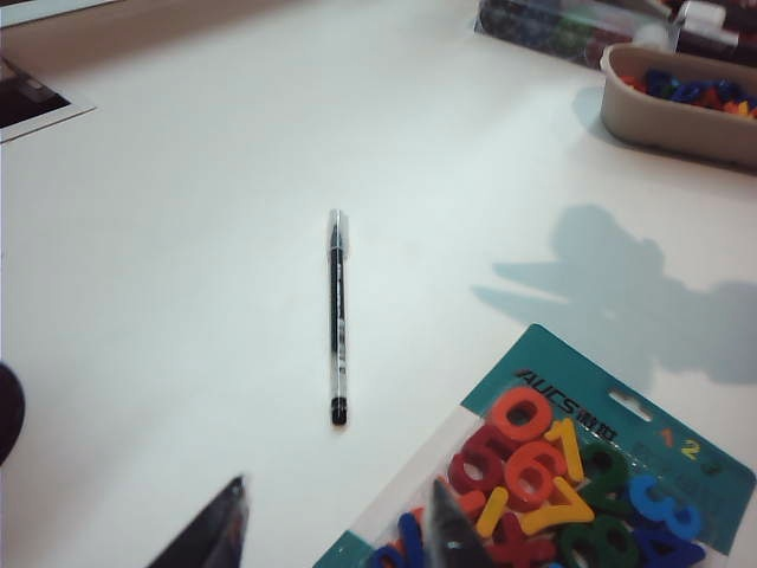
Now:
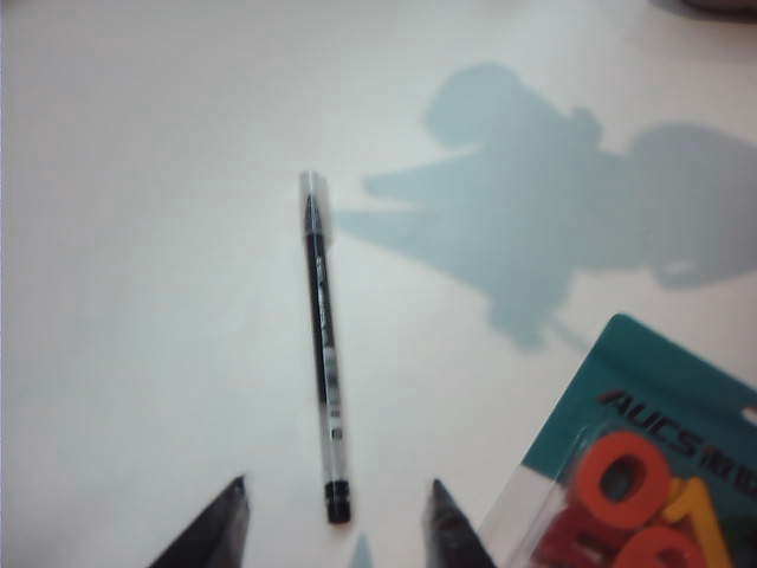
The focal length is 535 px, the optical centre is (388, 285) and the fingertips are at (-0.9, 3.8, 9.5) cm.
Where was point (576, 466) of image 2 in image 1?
[493, 404]
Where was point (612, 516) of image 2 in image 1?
[511, 432]
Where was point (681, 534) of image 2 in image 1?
[554, 447]
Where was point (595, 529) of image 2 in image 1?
[500, 438]
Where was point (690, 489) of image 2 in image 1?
[563, 424]
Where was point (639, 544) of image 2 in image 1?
[526, 450]
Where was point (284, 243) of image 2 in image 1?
[311, 253]
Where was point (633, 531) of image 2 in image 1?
[524, 442]
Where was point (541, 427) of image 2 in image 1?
[475, 386]
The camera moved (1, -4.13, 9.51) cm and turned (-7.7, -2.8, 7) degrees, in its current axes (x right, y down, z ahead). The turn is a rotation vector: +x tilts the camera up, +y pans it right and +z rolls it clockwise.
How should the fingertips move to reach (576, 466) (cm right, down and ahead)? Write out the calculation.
Match in image 1: (493, 404)
Lens distortion: small
With the camera's turn undone = (493, 404) rotated by (7.7, 2.8, -7) degrees = (527, 316)
Shift in y = 316 - 466 = -150 px
Pixels from centre = 316 - 285 = 31 px
Depth = (focal length * move down - pixels from centre * move ahead) / shift = (535 * (-4.13) - 31 * 9.51) / (-150) = (-2209.55 - 294.81) / (-150) = -2504.36 / (-150) = 16.7 cm
Right of the camera = (x - centre x) * depth / focal length = (576 - 388) * 16.7 / 535 = 5.9 cm
Down from the camera = (y - centre y) * depth / focal length = (466 - 285) * 16.7 / 535 = 5.6 cm
From the fingertips = (right, down, depth) - fingertips = (5.9, 5.6, 16.7) - (-0.9, 3.8, 9.5) = (6.8, 1.8, 7.2) cm
Between the fingers? no
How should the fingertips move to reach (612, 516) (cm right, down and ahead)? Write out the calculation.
Match in image 1: (511, 432)
Lens distortion: small
With the camera's turn undone = (511, 432) rotated by (7.7, 2.8, -7) degrees = (548, 341)
Shift in y = 341 - 516 = -175 px
Pixels from centre = 341 - 285 = 56 px
Depth = (focal length * move down - pixels from centre * move ahead) / shift = (535 * (-4.13) - 56 * 9.51) / (-175) = (-2209.55 - 532.56) / (-175) = -2742.11 / (-175) = 15.7 cm
Right of the camera = (x - centre x) * depth / focal length = (612 - 388) * 15.7 / 535 = 6.6 cm
Down from the camera = (y - centre y) * depth / focal length = (516 - 285) * 15.7 / 535 = 6.8 cm
From the fingertips = (right, down, depth) - fingertips = (6.6, 6.8, 15.7) - (-0.9, 3.8, 9.5) = (7.5, 3.0, 6.2) cm
Between the fingers? no
